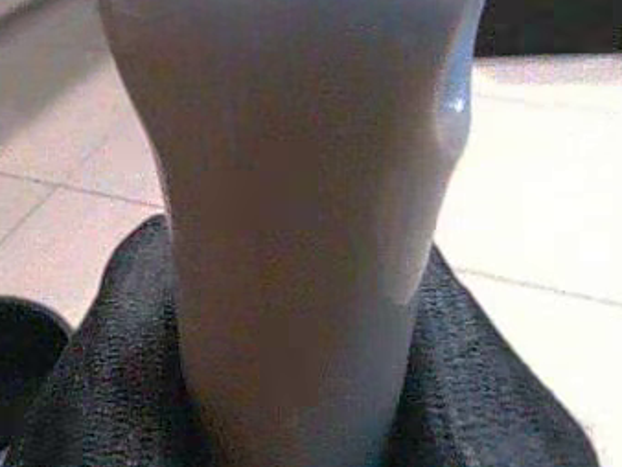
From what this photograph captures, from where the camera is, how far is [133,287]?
0.229ft

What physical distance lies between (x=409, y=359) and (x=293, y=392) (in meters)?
0.015

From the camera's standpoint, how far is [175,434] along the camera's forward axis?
60mm

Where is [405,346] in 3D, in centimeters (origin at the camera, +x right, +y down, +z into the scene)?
(0.7, 0.9, 6.3)

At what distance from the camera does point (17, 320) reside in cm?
74.1

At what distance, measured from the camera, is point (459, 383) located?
68 millimetres

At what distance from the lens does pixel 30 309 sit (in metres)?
0.733

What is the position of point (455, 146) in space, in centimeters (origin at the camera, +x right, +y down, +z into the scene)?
(1.1, -0.7, 6.0)

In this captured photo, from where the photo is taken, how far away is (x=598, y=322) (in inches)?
40.03

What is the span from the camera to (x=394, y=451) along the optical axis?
0.069 m

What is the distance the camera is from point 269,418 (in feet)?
0.194

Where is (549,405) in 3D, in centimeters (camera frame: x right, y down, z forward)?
(2.3, 1.6, 7.7)

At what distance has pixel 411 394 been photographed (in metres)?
0.068
